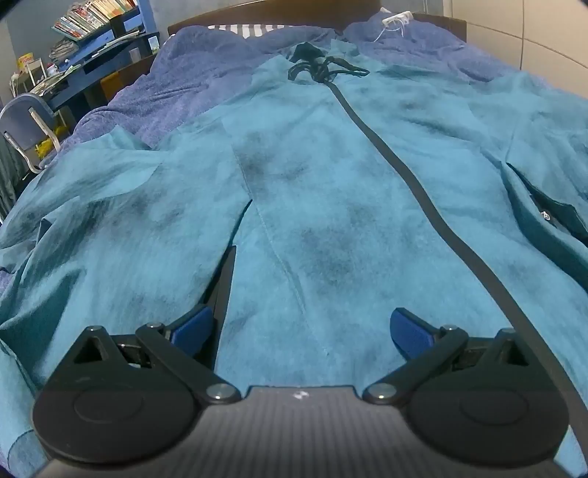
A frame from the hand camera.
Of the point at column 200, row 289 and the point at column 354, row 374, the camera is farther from the point at column 200, row 289.
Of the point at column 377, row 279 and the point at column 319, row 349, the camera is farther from the point at column 377, row 279.
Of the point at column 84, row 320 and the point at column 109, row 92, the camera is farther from the point at column 109, row 92.
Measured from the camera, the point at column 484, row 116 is 31.2 cm away.
